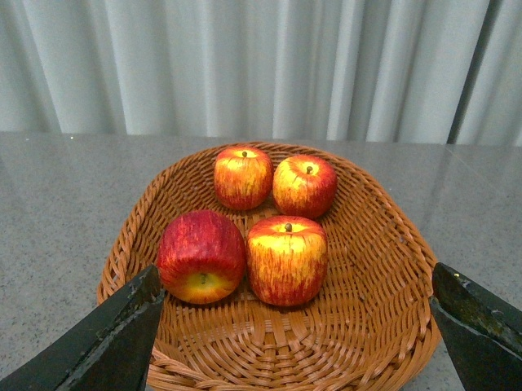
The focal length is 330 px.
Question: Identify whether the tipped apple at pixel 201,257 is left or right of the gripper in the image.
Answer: left

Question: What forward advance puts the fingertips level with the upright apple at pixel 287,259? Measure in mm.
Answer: approx. 106mm

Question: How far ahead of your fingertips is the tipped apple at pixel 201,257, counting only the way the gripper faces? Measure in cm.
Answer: approx. 10.1cm

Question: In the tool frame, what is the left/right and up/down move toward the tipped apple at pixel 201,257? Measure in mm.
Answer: left 50mm / down 80mm

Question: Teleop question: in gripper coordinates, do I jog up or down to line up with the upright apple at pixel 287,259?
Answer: down

